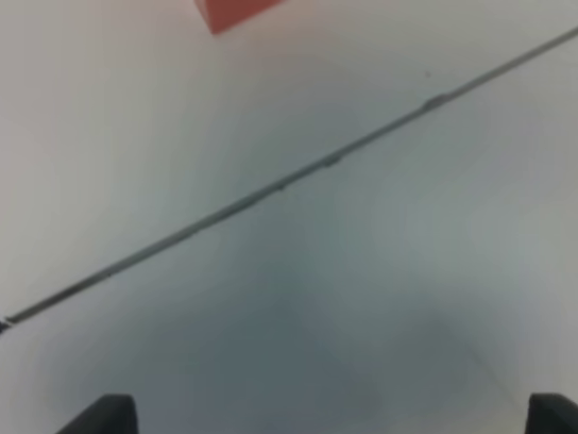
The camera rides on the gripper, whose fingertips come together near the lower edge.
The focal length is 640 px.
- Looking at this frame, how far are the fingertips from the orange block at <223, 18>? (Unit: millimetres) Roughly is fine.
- 125 mm
